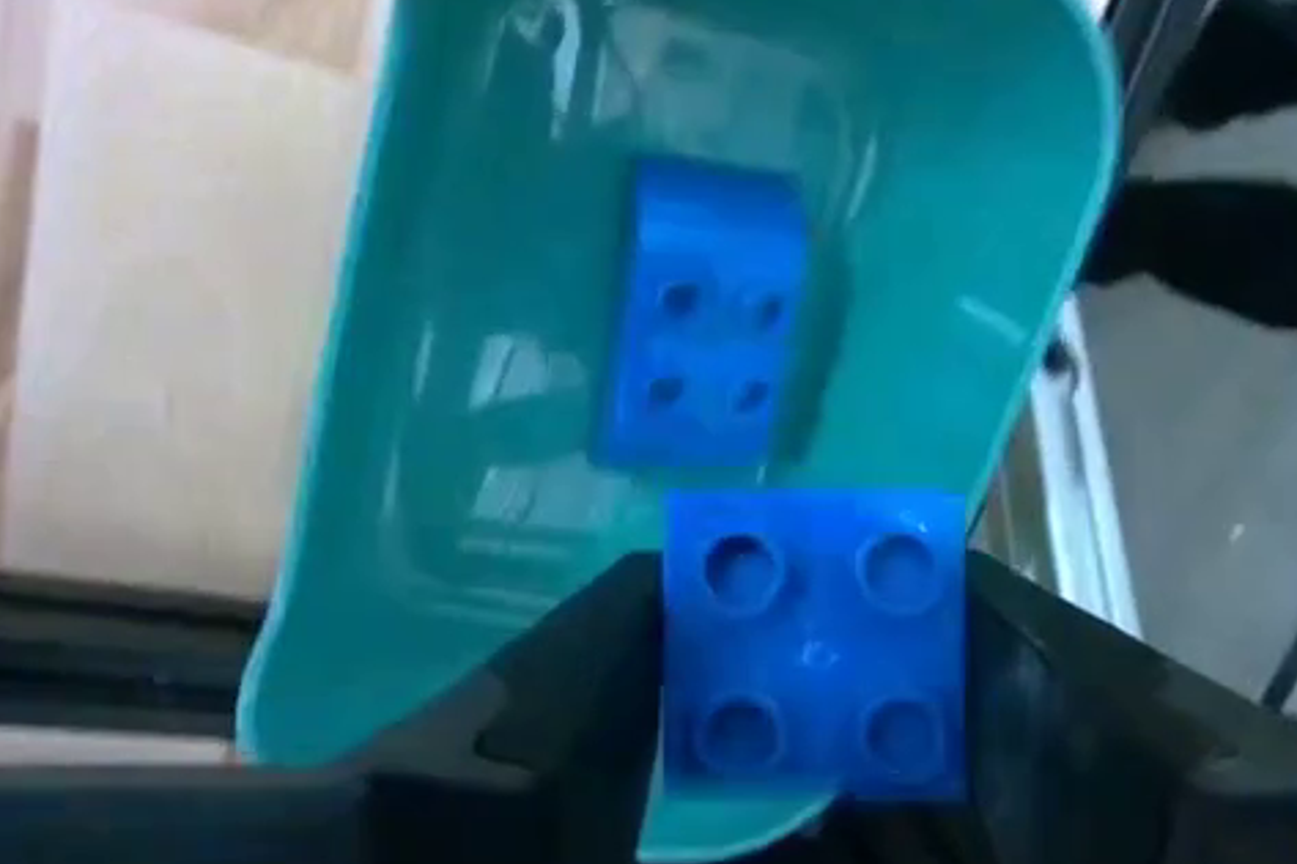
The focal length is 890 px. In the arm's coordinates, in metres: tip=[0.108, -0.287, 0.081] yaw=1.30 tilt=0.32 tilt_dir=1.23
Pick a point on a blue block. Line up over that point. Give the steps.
Blue block: at (815, 648)
Where the gripper would land: (812, 596)
Error right in the picture ≈ -0.007 m
Error up in the picture ≈ 0.005 m, ignoring height (the point only appears below the landing spot because of the viewpoint)
Picture right, in the arm's axes = (cos(yaw), sin(yaw)) = (cos(1.30), sin(1.30)) = (0.267, 0.964)
Picture up, in the arm's axes = (-sin(yaw), cos(yaw)) = (-0.964, 0.267)
Move = error right × picture right + error up × picture up = -0.007 × (0.267, 0.964) + 0.005 × (-0.964, 0.267) = (-0.007, -0.005) m
Target = tip + move = (0.108, -0.287) + (-0.007, -0.005) = (0.101, -0.292) m
Distance to move = √((-0.007)² + (-0.005)²) = 0.009 m
Lined up before the move (within 0.02 m)? 0.009 < 0.02, so yes
